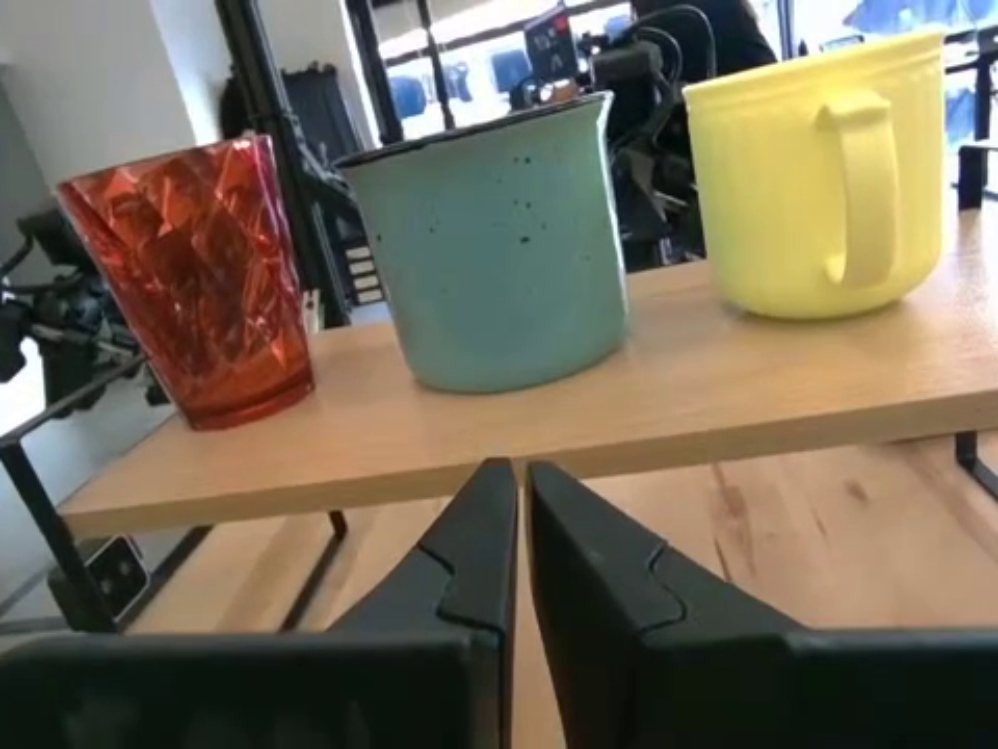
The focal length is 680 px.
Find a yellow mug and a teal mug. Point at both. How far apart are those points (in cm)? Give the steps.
Yellow mug: pixel (818, 127), depth ≈ 21.1 cm
Teal mug: pixel (485, 196), depth ≈ 22.7 cm
Gap across the image ≈ 10.6 cm
Depth gap = 22.7 - 21.1 = 1.6 cm
Total distance = √(gap across the image² + depth gap²) = √(10.6² + 1.6²) = 10.7 cm
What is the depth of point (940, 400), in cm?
18.1
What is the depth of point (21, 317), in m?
0.67
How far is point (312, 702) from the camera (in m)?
0.03
